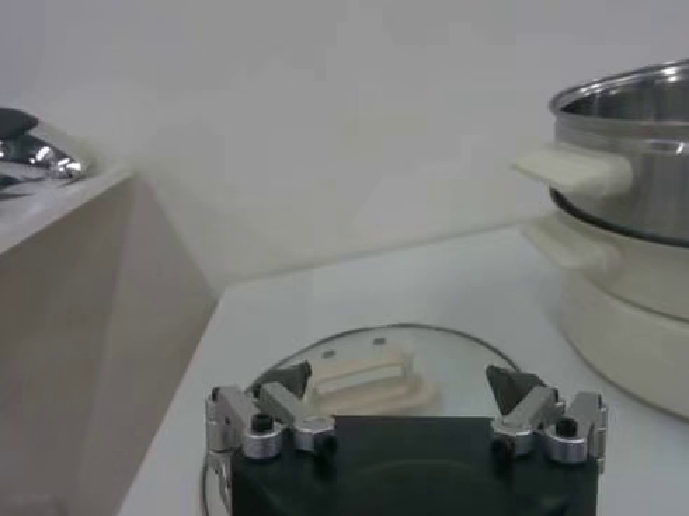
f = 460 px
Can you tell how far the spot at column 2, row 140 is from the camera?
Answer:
0.573m
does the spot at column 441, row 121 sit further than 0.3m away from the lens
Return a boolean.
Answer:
true
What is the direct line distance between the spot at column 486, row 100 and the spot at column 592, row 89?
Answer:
0.223m
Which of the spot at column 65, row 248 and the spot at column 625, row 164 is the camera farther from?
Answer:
the spot at column 65, row 248
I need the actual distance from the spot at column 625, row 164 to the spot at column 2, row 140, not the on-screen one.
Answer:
0.653m
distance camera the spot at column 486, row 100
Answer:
0.616m
